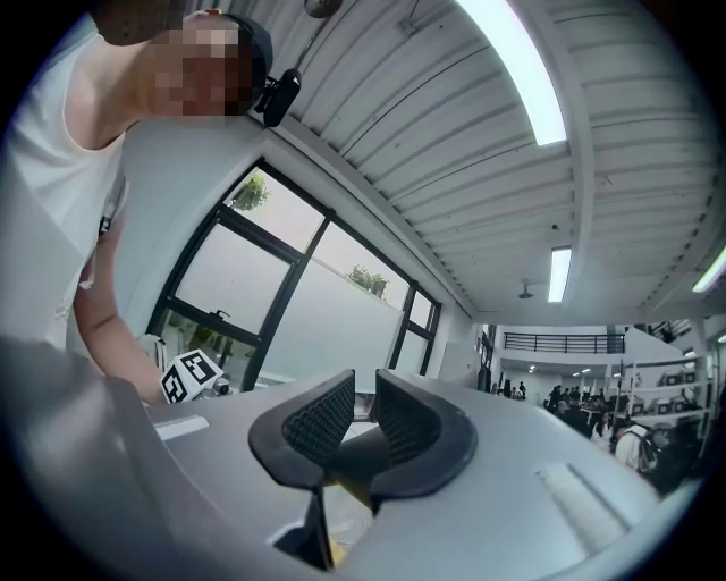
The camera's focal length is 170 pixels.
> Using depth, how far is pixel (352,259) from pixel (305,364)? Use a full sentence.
In the real scene, pixel (352,259) and pixel (305,364) are separated by 1.30m, point to point.
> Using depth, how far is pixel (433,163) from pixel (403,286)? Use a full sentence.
In the real scene, pixel (433,163) and pixel (403,286) are separated by 1.76m, point to point.
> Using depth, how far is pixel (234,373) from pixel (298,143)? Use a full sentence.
In the real scene, pixel (234,373) and pixel (298,143) are separated by 2.11m, point to point.
